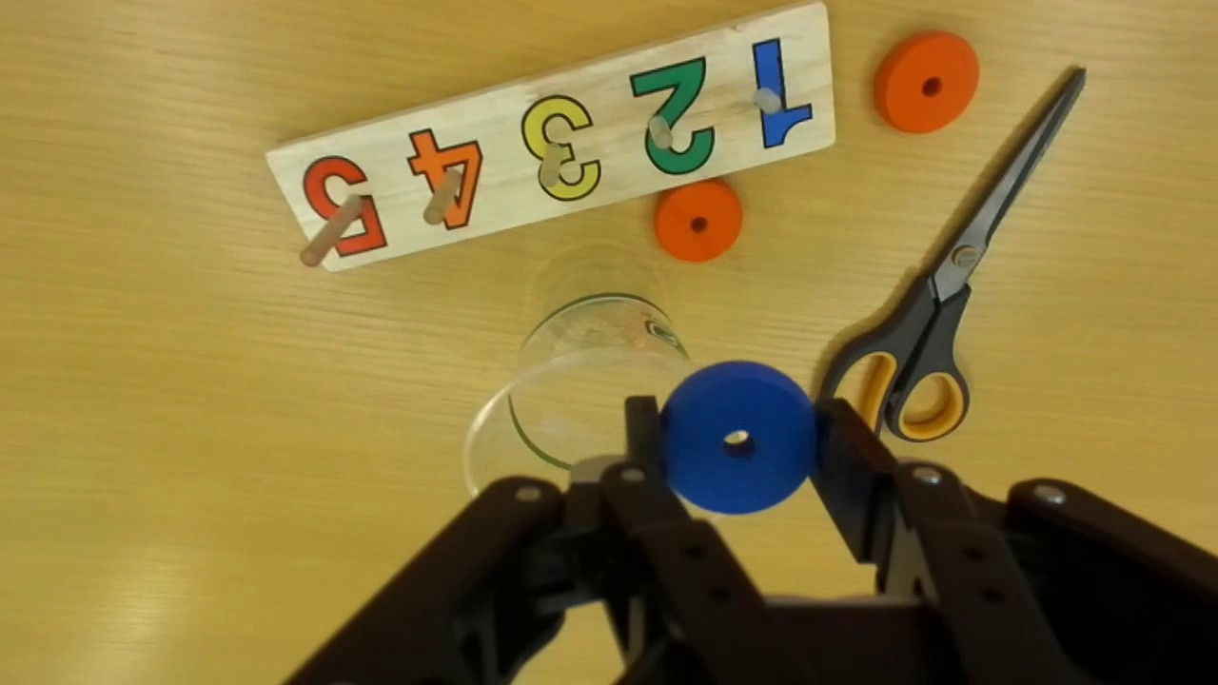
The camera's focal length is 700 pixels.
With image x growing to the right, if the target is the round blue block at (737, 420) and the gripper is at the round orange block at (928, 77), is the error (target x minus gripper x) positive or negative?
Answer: negative
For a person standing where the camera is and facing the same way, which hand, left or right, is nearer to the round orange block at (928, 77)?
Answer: right
